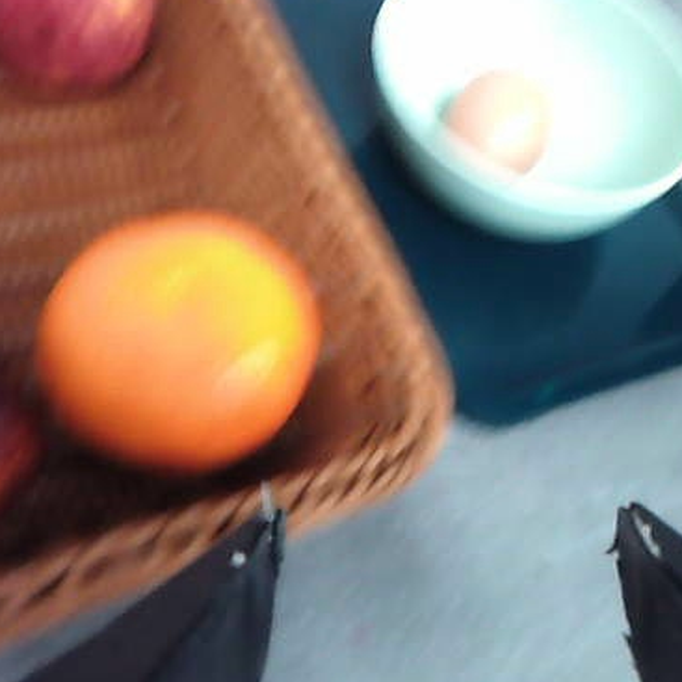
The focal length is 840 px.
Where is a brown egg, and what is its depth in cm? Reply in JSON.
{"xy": [498, 116], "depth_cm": 36.6}
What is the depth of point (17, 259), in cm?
28.8
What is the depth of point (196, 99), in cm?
32.0
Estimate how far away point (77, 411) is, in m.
0.23
